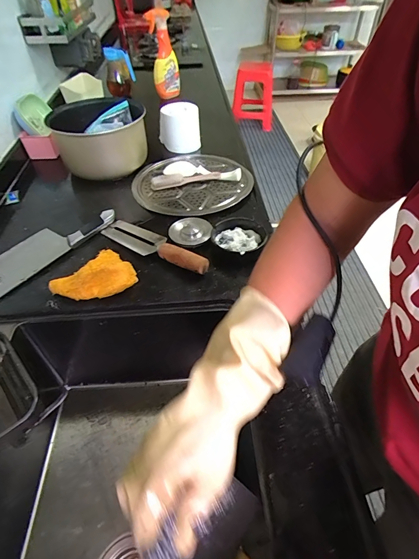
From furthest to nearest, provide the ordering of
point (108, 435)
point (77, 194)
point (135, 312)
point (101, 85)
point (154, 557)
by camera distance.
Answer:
point (101, 85) → point (77, 194) → point (108, 435) → point (135, 312) → point (154, 557)

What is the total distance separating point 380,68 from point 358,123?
0.116 ft

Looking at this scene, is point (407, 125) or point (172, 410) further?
point (172, 410)

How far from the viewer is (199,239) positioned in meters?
0.626

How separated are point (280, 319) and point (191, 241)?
355 mm

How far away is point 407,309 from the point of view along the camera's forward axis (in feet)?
0.700

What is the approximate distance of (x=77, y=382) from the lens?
0.650 m

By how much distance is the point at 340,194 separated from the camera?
27.8cm

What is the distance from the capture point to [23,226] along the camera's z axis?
2.225 feet

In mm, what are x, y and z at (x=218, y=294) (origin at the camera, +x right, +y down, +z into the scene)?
(15, 24, 537)

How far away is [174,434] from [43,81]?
137.8 centimetres

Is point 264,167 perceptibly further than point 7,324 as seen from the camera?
Yes

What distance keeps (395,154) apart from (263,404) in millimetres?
224

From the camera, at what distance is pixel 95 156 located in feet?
2.550

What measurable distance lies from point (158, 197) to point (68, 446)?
529 mm

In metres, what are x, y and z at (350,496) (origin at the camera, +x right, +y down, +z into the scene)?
(0.147, 0.226, 0.341)

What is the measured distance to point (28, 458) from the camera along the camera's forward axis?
1.657ft

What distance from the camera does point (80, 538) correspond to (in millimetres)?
494

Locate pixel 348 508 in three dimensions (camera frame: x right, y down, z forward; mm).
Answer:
(142, 234, 335)

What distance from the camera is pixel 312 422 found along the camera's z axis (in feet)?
1.286

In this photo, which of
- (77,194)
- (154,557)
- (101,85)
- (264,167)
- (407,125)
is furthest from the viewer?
(264,167)

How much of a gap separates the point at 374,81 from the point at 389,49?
0.017m

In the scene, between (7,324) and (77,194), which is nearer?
(7,324)
